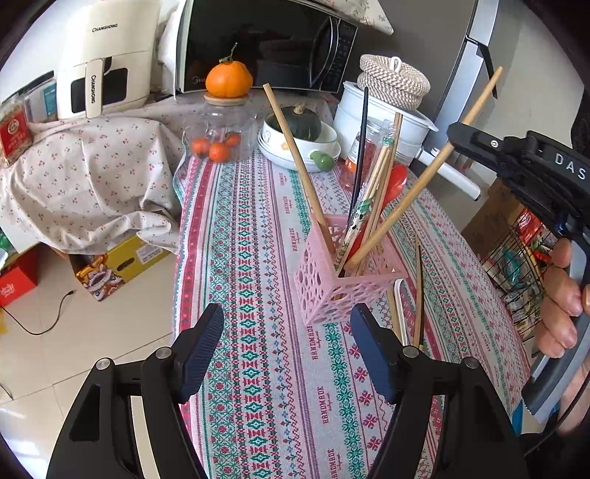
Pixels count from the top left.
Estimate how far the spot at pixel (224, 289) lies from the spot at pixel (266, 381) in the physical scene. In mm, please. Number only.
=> 112
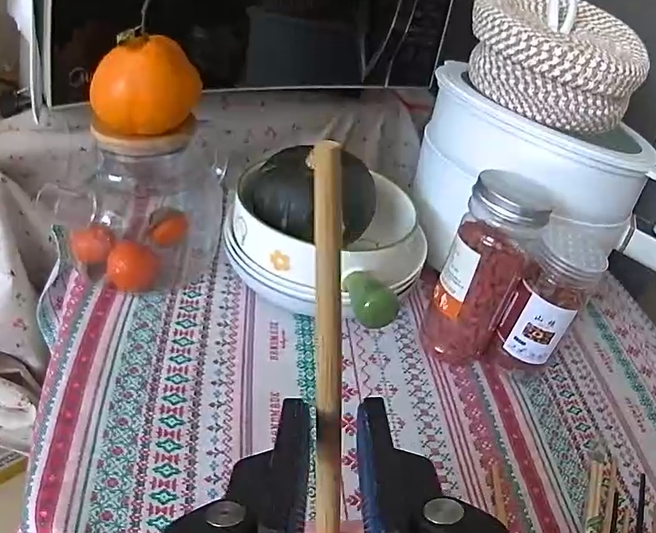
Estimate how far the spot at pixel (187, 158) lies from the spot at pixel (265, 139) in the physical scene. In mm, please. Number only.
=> 193
